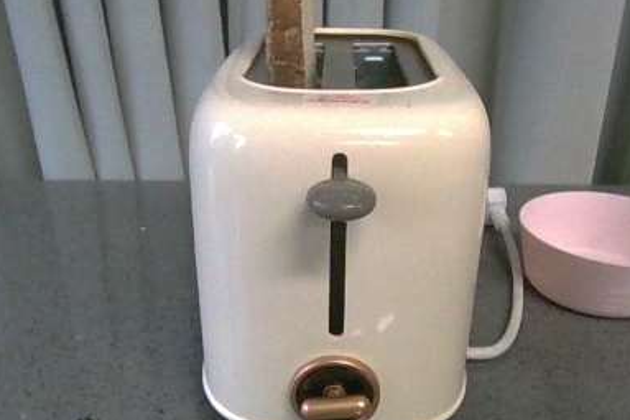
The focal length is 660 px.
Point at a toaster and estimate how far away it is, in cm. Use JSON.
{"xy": [338, 193], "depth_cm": 23.2}
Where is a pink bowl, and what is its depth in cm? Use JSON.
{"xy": [597, 238], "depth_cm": 48.6}
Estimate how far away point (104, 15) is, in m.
0.57
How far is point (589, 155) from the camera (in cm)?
62.5
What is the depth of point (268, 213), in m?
0.26
